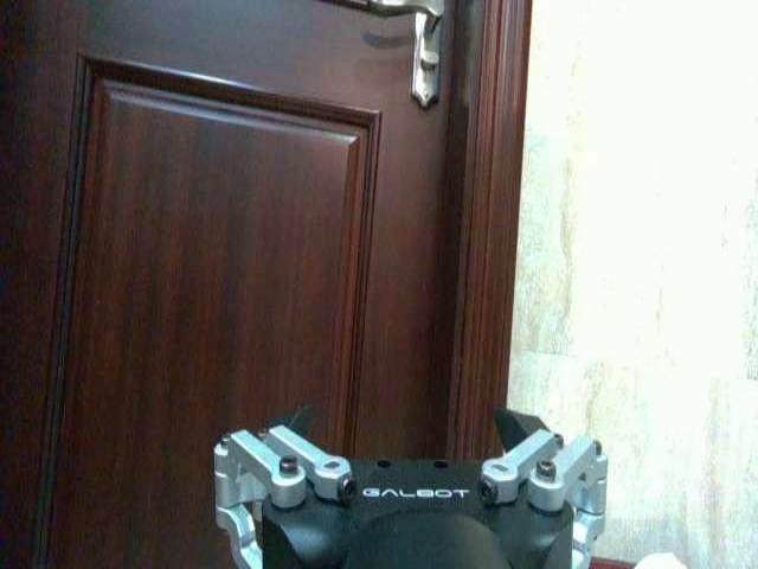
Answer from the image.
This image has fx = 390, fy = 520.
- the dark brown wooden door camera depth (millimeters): 575
